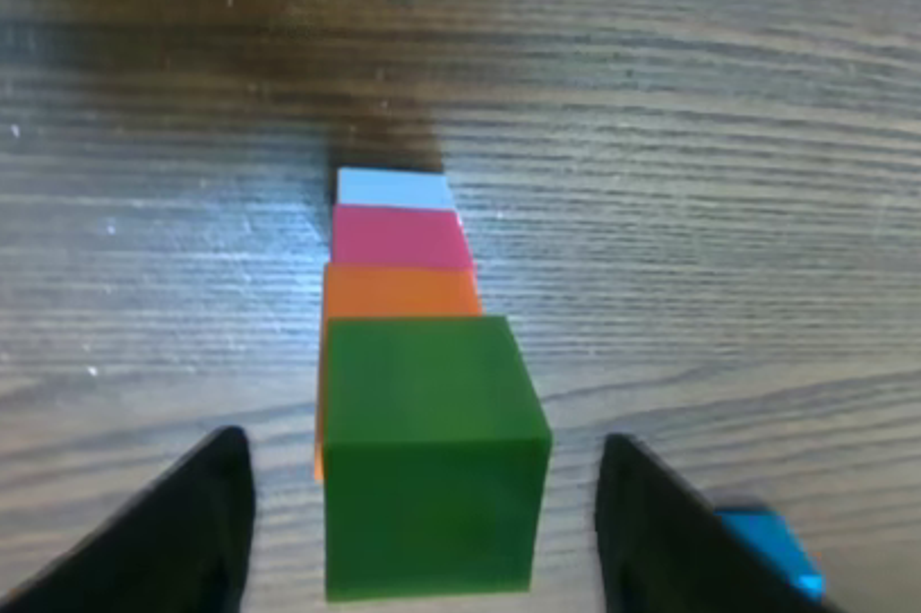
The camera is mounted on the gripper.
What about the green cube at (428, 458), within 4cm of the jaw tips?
Yes.
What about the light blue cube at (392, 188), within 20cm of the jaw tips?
Yes.
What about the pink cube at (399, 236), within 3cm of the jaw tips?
No.
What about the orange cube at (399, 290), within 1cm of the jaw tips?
No.
